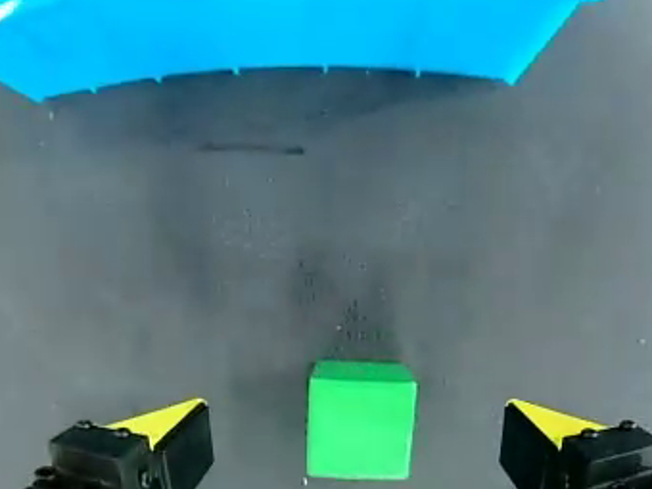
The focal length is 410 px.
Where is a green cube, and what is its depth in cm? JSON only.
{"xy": [359, 419], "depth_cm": 10.2}
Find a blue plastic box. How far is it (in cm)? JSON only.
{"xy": [261, 8], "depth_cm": 9.8}
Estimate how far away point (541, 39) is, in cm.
10.8
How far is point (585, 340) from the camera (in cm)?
13.5
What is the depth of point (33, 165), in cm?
12.7
